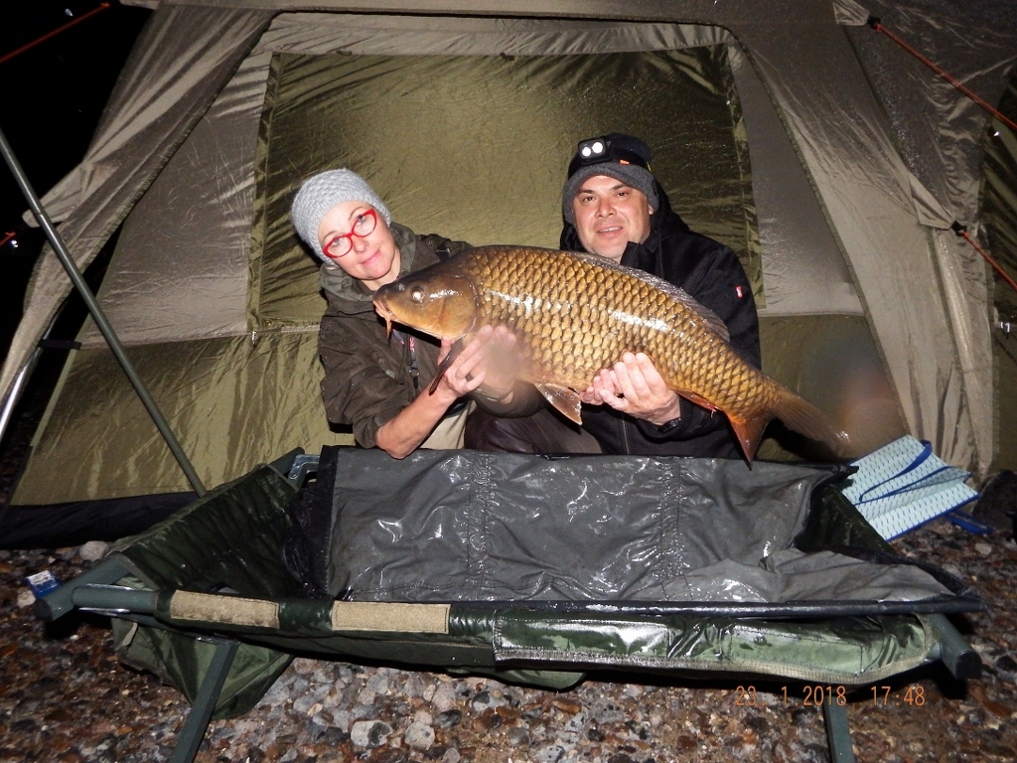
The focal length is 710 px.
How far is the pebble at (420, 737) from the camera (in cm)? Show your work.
Opposite edges: (404, 735), (435, 735)
Real span ~ 6.7 cm
Apparent span = 435 - 404 = 31 px
Distance = focal length * real span / apparent span = 710 * 6.7 / 31 = 153.5 cm
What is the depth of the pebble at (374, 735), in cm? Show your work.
Opposite edges: (350, 735), (393, 731)
Real span ~ 9.6 cm
Apparent span = sqrt((393 - 350)**2 + (735 - 731)**2) = 43 px
Distance = focal length * real span / apparent span = 710 * 9.6 / 43 = 158.5 cm
